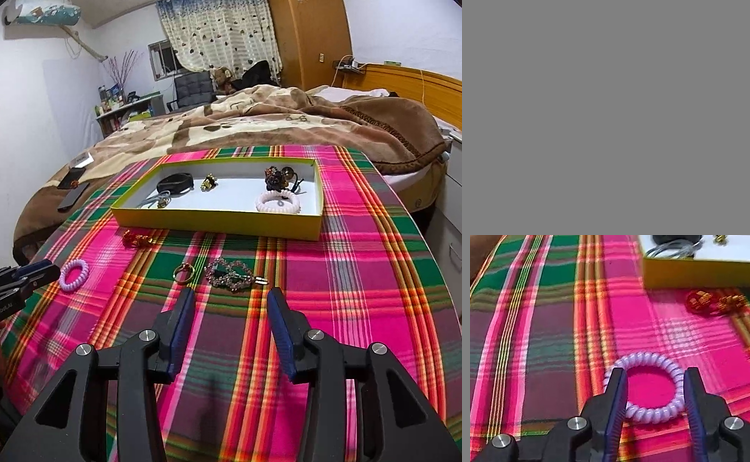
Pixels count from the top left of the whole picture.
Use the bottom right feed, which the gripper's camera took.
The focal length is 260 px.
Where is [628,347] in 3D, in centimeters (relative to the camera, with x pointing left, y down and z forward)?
(-1.4, -0.1, 18.6)

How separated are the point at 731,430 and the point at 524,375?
14.1 centimetres

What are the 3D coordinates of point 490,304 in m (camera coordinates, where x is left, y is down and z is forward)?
(0.117, -0.038, 0.223)

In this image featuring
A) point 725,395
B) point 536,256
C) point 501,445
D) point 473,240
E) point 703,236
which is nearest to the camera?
point 501,445

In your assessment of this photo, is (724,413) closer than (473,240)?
Yes

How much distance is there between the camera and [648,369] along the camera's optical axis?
0.172 m

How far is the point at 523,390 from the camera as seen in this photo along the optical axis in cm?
16.5

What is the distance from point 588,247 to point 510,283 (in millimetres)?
104

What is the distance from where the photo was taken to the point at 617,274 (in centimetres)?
24.7

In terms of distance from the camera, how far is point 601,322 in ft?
0.665

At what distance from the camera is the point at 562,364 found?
0.178m

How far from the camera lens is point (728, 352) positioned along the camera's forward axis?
17.7cm

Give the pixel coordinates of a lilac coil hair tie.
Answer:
[649,388]

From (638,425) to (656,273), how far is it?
0.436 feet

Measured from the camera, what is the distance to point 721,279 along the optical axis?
217 mm

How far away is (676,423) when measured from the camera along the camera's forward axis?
146mm

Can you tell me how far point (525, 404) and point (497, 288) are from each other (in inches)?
5.43

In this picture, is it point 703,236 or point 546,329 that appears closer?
point 546,329
